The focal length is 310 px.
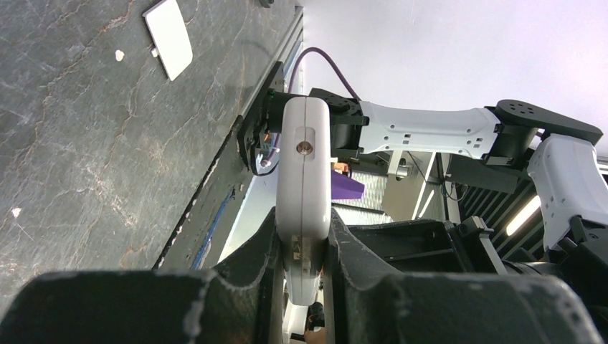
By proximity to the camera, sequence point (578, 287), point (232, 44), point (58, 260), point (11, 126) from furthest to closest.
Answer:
point (232, 44) → point (578, 287) → point (58, 260) → point (11, 126)

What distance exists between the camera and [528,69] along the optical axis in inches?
25.74

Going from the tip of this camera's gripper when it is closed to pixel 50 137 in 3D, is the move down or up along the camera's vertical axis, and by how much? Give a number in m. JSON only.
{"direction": "up", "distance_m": 0.036}

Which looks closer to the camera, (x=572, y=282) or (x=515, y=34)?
(x=572, y=282)

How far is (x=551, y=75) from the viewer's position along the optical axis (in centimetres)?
65.5

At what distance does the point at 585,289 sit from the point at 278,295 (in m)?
0.272

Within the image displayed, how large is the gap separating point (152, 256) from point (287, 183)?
0.664 feet

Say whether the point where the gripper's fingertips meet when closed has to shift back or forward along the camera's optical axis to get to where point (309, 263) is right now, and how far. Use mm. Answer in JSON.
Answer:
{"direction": "back", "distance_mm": 38}

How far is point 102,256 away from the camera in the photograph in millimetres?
191

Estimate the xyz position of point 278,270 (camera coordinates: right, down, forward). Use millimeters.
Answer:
(-9, 30, 93)

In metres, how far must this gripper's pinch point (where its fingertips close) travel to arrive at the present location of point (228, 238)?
0.290

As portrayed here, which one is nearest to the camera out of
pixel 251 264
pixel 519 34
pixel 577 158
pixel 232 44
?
pixel 251 264

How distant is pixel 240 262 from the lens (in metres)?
0.082

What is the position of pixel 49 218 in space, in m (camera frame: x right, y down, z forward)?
(-0.128, 0.023, 0.151)

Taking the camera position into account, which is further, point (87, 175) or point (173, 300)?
point (87, 175)

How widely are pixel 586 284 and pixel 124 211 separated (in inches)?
13.69

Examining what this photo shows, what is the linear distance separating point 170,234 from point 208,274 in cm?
25.4

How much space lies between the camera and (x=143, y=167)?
0.217m

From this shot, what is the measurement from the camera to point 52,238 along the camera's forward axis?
0.508 feet

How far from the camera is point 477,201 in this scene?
436.7cm

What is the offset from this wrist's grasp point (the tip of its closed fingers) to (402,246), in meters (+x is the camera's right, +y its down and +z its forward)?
(0.065, 0.031, 0.057)

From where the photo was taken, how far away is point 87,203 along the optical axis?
0.173m

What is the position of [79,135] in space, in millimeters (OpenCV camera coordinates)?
(-121, -19, 160)

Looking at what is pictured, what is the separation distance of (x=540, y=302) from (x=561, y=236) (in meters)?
0.342

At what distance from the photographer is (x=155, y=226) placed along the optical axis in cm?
24.4

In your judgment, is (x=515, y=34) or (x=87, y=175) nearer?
(x=87, y=175)

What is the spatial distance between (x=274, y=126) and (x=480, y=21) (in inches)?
18.72
